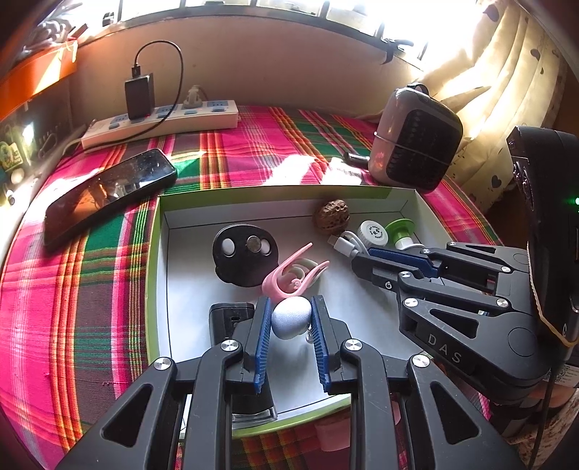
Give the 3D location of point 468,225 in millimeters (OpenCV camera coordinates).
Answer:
(291, -34, 276)

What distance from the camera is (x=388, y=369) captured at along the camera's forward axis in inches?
2.61

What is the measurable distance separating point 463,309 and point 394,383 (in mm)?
59

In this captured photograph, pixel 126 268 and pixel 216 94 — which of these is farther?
pixel 216 94

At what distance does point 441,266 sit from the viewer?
0.425 feet

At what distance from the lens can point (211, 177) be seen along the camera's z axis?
21.0cm

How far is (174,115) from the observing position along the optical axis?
0.248 metres

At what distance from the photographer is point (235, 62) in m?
0.314

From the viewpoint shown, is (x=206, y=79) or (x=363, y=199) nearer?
(x=363, y=199)

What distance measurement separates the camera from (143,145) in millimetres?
236

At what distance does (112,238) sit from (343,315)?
0.195 metres

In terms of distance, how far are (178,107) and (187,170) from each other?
0.544 feet

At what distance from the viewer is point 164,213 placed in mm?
145

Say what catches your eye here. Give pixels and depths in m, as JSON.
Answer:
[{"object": "white box", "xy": [408, 206], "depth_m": 0.220}]

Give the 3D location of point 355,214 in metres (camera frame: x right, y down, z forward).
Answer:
(0.065, -0.031, 0.211)

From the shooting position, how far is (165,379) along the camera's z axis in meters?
0.056

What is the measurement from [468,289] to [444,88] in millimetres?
496

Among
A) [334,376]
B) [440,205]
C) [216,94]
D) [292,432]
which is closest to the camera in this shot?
[334,376]
